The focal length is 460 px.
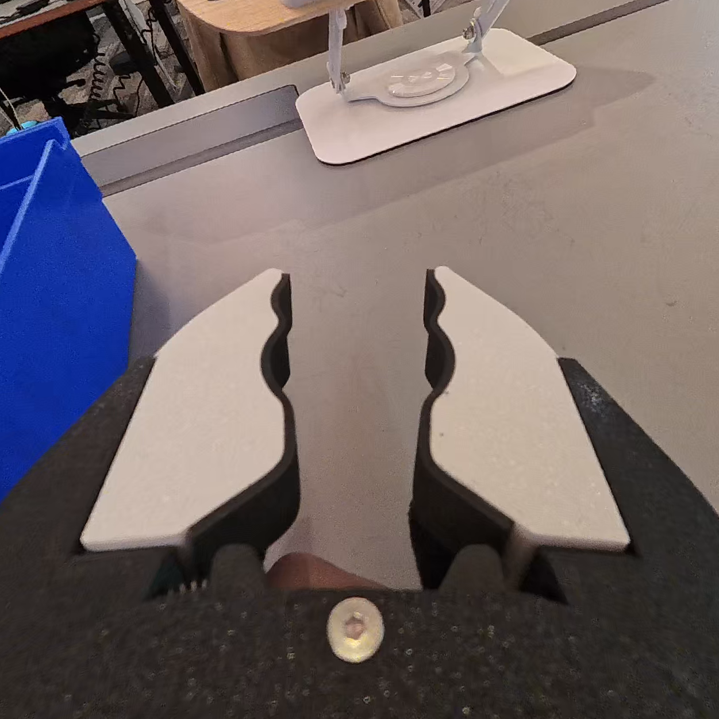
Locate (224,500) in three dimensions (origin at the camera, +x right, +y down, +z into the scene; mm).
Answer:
(-19, 19, 69)

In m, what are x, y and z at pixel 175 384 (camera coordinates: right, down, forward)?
(-0.034, 0.004, 0.087)

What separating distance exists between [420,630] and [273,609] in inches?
0.63

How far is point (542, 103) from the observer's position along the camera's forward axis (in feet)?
1.12

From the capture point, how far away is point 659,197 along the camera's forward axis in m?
0.25

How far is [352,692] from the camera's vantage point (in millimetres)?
49

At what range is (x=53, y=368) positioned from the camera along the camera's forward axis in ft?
0.63

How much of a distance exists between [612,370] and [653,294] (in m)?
0.05

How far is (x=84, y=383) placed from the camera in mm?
216

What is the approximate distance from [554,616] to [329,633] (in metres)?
0.02

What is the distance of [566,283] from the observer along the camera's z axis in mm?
236

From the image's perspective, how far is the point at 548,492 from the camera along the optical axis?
7.0cm

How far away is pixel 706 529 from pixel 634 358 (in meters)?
0.16

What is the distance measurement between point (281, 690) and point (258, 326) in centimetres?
6.7

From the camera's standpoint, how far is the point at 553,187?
0.28 m

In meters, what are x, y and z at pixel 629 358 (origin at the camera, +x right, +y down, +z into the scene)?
(0.118, -0.002, 0.204)

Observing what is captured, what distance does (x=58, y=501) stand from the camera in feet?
0.23

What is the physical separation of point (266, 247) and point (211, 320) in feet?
0.74
